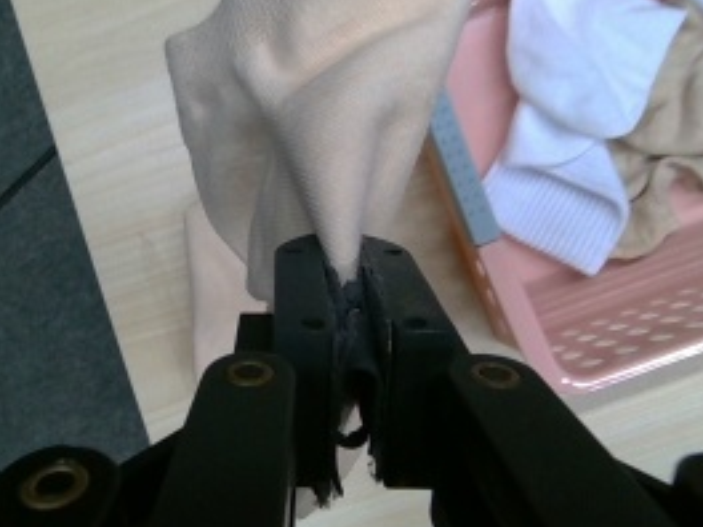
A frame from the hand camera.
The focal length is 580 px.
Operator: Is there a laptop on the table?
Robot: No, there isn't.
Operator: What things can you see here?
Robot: I can see a black gripper, beige fabric, a pink basket holding white and tan fabric items, and a light wooden surface.
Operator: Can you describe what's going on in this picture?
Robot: A black gripper is pinching a piece of beige fabric above a light wooden surface. To the right is a pink plastic basket with white and tan fabric items in it, and a dark grey area shows past the edge of the surface on the left.
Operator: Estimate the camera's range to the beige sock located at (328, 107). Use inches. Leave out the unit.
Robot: 4.2
